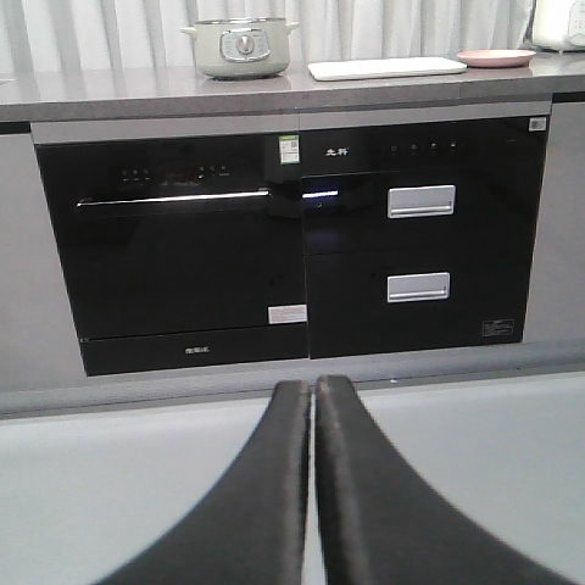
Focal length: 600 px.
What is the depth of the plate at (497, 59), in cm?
145.0
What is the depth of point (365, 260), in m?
1.526
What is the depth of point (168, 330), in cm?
155.7
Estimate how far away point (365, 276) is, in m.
1.545
